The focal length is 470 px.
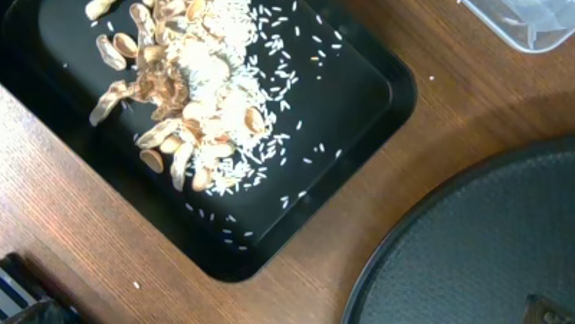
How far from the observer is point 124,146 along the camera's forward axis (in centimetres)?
34.9

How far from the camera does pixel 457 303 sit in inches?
13.17

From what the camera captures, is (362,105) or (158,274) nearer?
(362,105)

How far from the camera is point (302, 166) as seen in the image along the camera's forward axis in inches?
13.26

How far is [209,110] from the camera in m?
0.335

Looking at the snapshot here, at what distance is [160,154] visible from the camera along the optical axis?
346mm

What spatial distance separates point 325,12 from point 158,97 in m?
0.133

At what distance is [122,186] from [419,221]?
0.214m

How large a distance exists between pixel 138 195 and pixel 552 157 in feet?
0.955

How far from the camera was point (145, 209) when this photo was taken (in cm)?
33.9

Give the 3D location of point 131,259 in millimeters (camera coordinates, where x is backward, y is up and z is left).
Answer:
(-361, -75, 119)

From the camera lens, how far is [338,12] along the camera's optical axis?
1.032 feet

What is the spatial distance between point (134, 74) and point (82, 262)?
15.2cm

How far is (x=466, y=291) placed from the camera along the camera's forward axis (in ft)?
1.093

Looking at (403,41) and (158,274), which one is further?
(158,274)

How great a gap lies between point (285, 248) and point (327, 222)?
0.037m

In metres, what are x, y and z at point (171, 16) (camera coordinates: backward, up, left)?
(-0.328, 0.102, 0.081)

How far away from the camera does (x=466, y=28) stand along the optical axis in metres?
0.313

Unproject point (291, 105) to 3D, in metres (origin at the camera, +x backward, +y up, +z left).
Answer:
(-0.331, 0.040, -0.003)

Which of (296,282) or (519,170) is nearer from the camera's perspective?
(519,170)

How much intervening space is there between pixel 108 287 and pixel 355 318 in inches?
7.56
